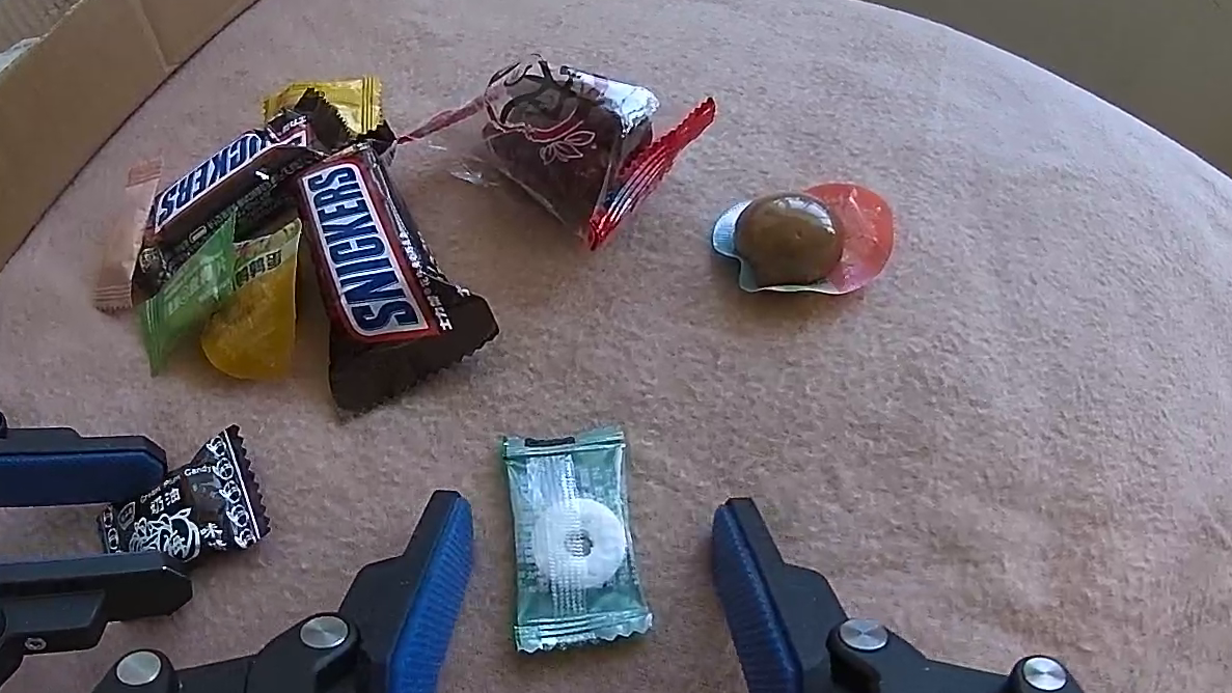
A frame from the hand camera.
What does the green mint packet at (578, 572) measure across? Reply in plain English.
The green mint packet at (578, 572) is approximately 23 mm in width.
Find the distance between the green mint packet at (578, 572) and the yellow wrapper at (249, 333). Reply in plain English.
The green mint packet at (578, 572) and the yellow wrapper at (249, 333) are 95 mm apart.
